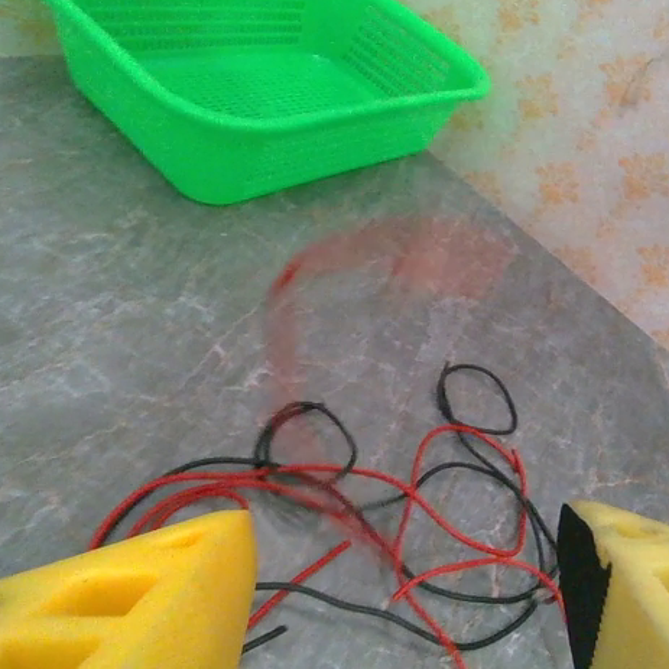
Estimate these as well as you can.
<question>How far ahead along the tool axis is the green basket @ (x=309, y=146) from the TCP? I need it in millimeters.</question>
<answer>381</answer>
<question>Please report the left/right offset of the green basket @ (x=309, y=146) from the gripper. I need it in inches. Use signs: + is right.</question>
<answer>-3.1</answer>
